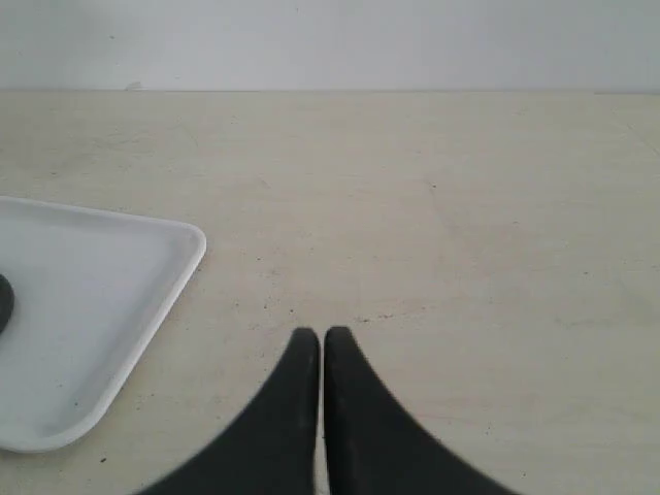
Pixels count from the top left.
How far into the scene is the spot at pixel [641, 457], counting from the camera (centimetres)? Leave out the unit.
27.1
What distance is the spot at pixel [414, 336] from the camera at (centimetres)? Leave out the unit.
33.5
Could you estimate how far the spot at pixel [524, 435] is from the camera (centimetres)? Leave out the unit.
28.1
How far back is the spot at pixel [109, 219] relative to the spot at pixel [347, 474], as seen by the camera (centimetres)? Leave out the unit.
35.8
Which object lies further away from the lens, the spot at pixel [502, 86] or the spot at pixel [60, 446]?
spot at pixel [502, 86]
Taking depth into account, what's the distance between the spot at pixel [641, 457] and the spot at pixel [524, 435] (centimetres)? Leave out the unit.
6.0
